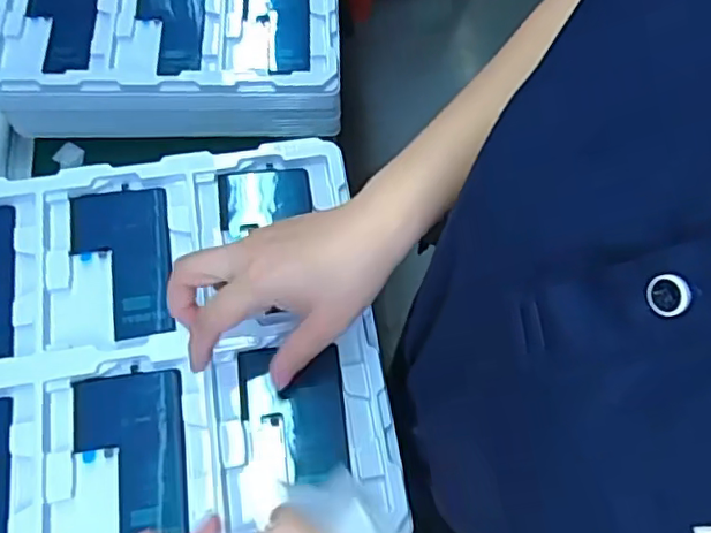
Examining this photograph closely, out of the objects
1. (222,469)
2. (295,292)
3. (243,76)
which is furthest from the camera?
(243,76)

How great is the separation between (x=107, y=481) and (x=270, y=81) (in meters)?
0.37

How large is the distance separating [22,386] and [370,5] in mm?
1246

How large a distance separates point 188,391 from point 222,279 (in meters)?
0.09

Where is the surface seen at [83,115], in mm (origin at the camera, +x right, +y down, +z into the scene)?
(-260, -145, 662)

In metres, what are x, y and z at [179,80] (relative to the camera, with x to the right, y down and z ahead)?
(-0.162, -0.172, 0.629)

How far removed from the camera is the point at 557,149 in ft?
0.75

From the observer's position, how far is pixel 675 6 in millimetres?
202

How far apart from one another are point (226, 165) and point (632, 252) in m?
0.36

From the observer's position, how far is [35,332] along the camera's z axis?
1.481ft

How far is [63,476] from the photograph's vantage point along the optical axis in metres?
0.42

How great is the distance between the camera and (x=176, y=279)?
1.314 feet

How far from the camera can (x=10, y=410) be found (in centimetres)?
43.7

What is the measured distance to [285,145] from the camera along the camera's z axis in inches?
19.75

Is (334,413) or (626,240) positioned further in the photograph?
(334,413)

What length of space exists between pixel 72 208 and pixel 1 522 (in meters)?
0.20

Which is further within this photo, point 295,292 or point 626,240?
point 295,292

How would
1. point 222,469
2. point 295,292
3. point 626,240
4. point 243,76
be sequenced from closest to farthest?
point 626,240 → point 295,292 → point 222,469 → point 243,76

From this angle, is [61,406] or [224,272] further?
[61,406]

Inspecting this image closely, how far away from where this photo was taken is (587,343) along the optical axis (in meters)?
0.21

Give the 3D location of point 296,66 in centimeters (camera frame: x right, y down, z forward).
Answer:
(-5.5, -18.9, 63.9)

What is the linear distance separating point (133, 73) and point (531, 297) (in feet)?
1.67

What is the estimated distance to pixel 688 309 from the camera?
18.3 cm
